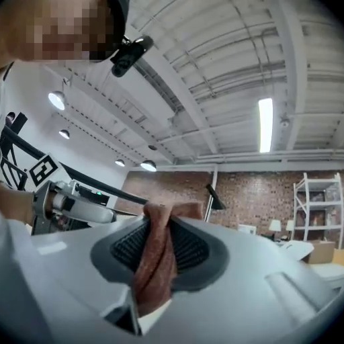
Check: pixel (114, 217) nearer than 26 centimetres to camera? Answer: Yes
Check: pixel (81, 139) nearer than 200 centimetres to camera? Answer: No
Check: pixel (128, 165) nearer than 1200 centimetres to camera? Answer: Yes
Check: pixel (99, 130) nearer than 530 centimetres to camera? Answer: Yes
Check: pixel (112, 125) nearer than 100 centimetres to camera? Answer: No
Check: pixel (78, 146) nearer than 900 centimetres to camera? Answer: Yes
